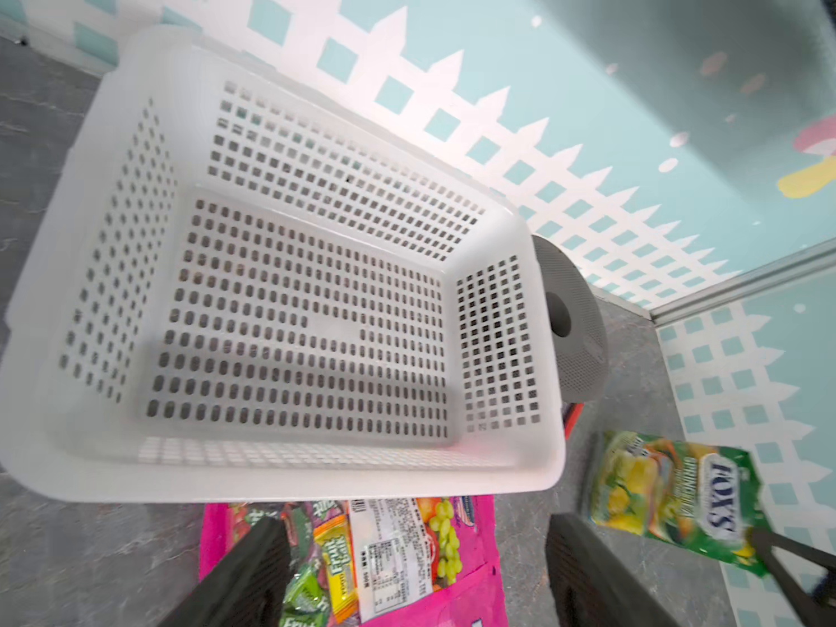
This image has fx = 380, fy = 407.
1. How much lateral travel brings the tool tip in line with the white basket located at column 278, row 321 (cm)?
left: 11.8
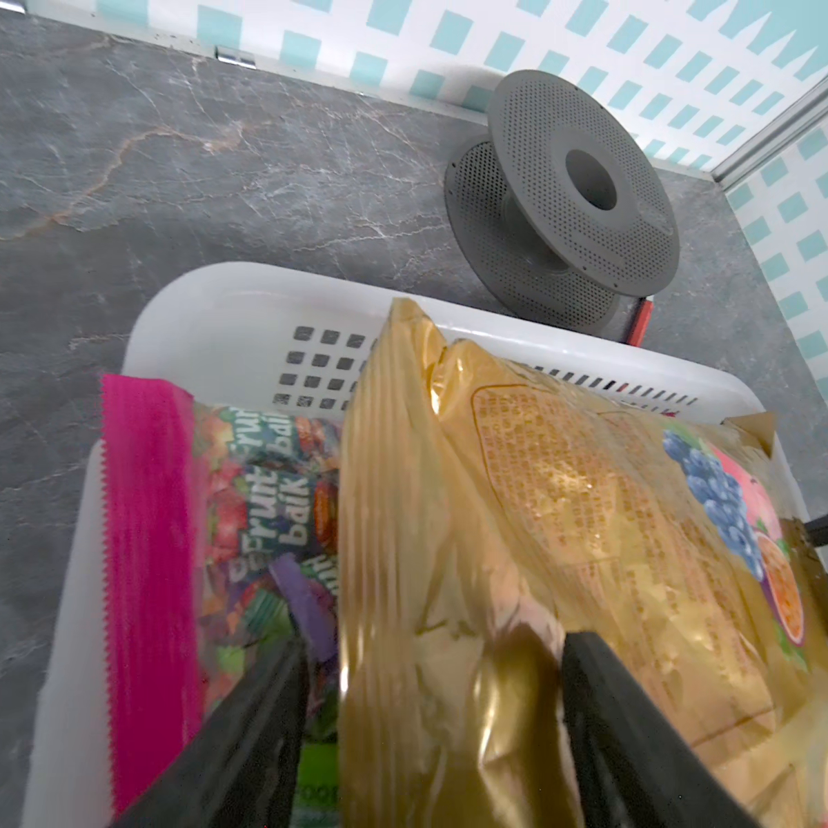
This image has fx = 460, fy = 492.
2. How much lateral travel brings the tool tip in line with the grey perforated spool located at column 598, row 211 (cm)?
right: 13.2
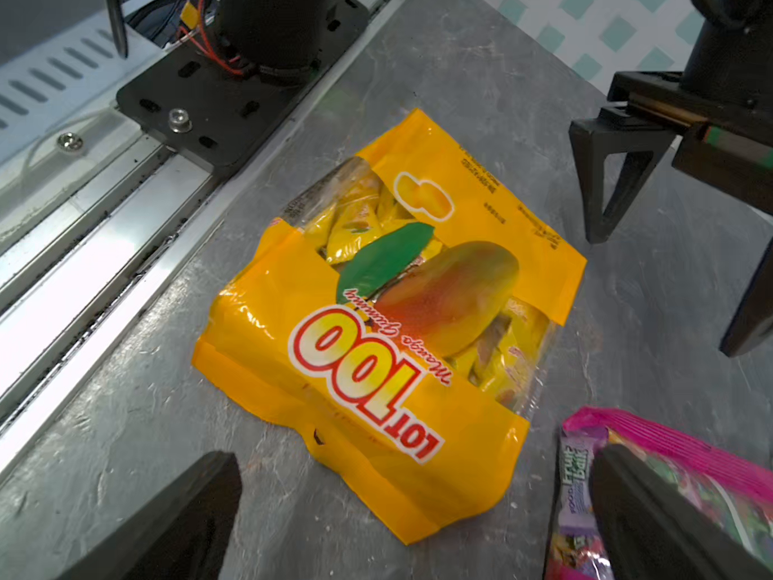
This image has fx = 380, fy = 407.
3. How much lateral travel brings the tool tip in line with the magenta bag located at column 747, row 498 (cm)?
right: 21.7
